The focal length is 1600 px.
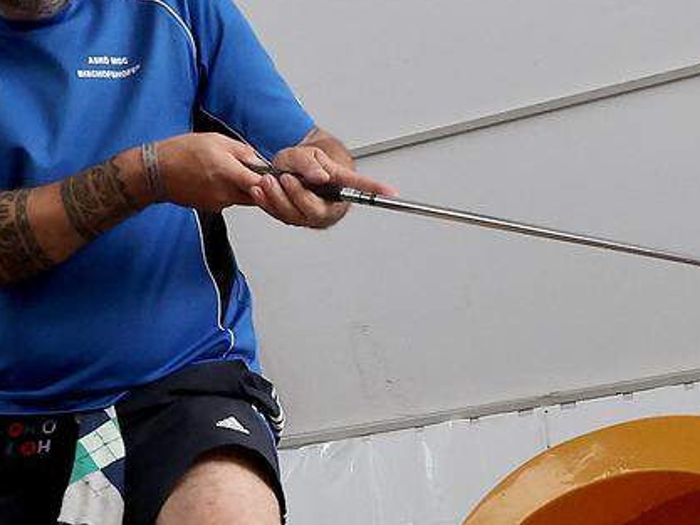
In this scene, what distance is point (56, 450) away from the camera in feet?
5.79

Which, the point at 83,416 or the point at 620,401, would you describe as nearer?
the point at 83,416

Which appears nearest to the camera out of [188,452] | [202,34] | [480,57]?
[188,452]

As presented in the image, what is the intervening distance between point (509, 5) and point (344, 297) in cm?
214

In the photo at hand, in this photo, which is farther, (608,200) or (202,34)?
(608,200)

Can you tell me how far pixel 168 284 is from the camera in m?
1.87

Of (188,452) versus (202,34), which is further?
(202,34)

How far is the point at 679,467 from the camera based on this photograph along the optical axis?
4.95 feet

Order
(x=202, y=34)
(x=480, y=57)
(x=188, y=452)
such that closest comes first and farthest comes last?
(x=188, y=452)
(x=202, y=34)
(x=480, y=57)

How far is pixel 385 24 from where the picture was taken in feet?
29.8

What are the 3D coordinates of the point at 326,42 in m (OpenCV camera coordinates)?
(-0.13, -1.26, 9.21)

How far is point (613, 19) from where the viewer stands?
28.8 ft

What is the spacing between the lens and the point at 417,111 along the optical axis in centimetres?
927

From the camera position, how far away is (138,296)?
1847 millimetres

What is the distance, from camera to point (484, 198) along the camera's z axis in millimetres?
9413

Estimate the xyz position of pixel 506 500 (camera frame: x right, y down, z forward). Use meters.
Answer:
(0.16, 0.25, 1.65)

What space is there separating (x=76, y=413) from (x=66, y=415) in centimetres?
1

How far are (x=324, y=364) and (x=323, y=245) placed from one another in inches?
33.3

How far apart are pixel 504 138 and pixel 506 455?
199 centimetres

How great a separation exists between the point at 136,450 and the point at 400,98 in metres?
7.65

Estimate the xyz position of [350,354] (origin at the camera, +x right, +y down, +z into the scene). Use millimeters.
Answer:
(1, 587, 10104)

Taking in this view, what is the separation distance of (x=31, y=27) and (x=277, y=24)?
24.1 feet

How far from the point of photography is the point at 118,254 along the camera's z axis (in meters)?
1.85
